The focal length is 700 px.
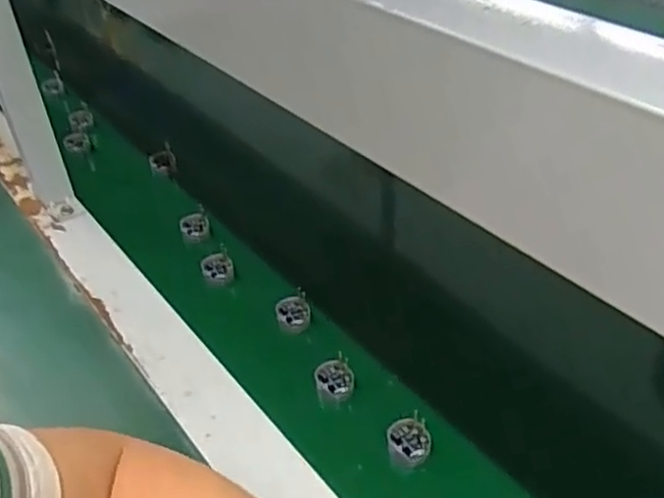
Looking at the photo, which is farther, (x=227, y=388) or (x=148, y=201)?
(x=148, y=201)

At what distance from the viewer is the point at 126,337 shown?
540 mm

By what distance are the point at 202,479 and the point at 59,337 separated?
26.1cm

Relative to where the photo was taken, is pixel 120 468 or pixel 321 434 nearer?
pixel 120 468

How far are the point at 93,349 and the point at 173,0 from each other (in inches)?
11.47

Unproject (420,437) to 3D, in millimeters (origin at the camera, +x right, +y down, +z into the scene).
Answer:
(57, 122, 452)

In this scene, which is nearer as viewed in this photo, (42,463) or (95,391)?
(42,463)

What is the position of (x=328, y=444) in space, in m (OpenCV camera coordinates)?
(-0.003, 0.144, 0.516)

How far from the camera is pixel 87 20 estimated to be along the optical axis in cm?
187.0

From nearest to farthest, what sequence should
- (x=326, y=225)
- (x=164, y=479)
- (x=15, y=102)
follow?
1. (x=164, y=479)
2. (x=15, y=102)
3. (x=326, y=225)

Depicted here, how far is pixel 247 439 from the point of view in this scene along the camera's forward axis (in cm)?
46.3

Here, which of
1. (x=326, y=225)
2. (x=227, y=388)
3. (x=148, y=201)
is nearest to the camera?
(x=227, y=388)

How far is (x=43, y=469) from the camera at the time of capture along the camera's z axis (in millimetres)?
320

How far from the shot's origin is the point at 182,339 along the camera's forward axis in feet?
1.739

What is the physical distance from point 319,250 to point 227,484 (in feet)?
4.662

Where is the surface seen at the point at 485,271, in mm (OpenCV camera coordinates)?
(183, 26, 830)

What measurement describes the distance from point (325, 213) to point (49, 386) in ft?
3.725

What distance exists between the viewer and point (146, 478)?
36.0cm

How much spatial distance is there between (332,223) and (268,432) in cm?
122.8

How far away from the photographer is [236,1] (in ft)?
1.006

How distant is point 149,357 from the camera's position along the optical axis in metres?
0.523

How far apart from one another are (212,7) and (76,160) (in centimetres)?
53.2

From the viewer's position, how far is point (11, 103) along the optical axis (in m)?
0.645
